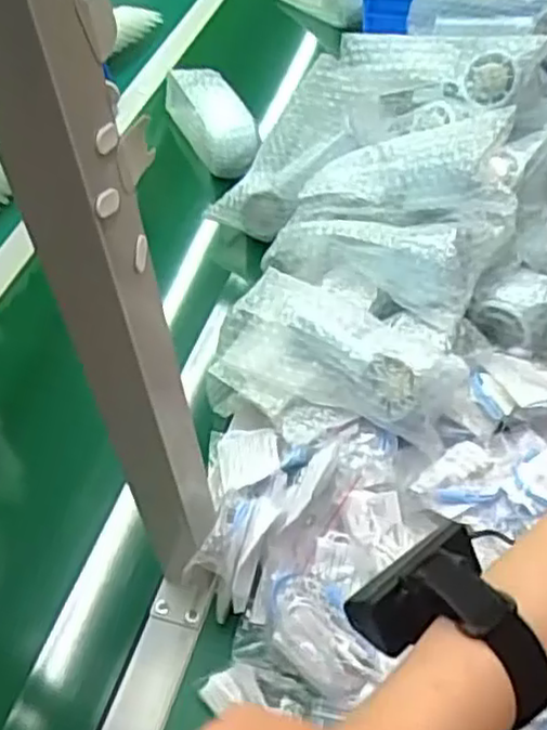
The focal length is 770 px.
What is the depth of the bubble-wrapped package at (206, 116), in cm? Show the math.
Edge pixels: (172, 69), (245, 173)
Real size ~ 16.4 cm
Size in the image = sqrt((245 - 172)**2 + (173 - 69)**2) = 127 px
Distance from the camera = focal length * real size / size in the image = 770 * 16.4 / 127 = 99.4 cm
